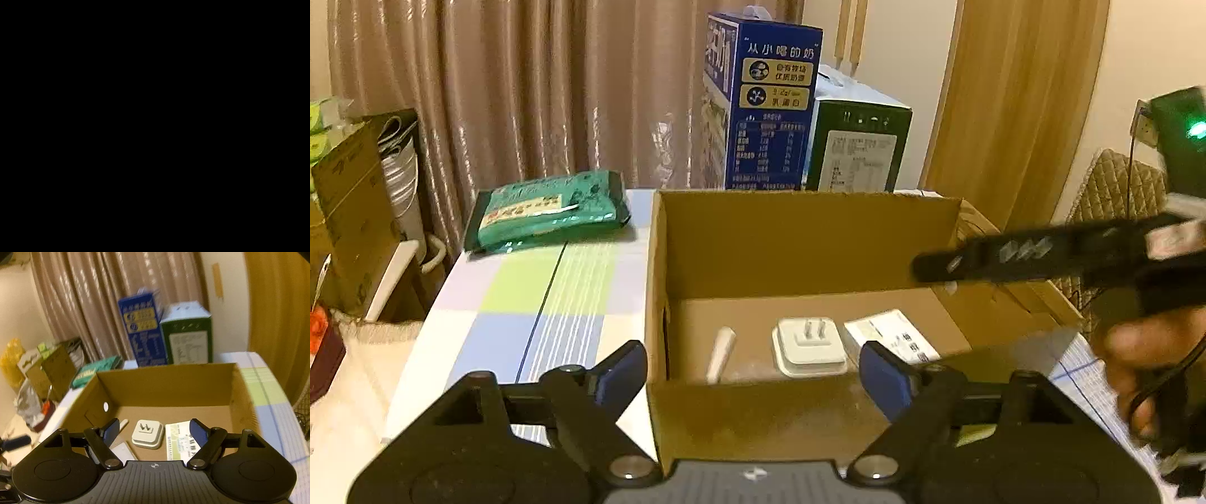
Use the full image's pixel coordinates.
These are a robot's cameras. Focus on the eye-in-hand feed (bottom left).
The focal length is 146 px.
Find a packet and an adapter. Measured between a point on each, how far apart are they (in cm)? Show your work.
Packet: pixel (178, 437), depth ~ 27.7 cm
Adapter: pixel (148, 434), depth ~ 29.4 cm
Difference in the image plane ~ 6.2 cm
Depth difference = 29.4 - 27.7 = 1.7 cm
Straight-line distance = sqrt(difference in the image plane**2 + depth difference**2) = sqrt(6.2**2 + 1.7**2) = 6.4 cm
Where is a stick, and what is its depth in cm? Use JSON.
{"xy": [124, 423], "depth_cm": 36.2}
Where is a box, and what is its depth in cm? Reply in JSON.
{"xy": [166, 383], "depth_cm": 32.4}
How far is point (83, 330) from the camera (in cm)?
131.2
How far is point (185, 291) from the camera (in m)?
1.008
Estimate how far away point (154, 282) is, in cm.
100.9
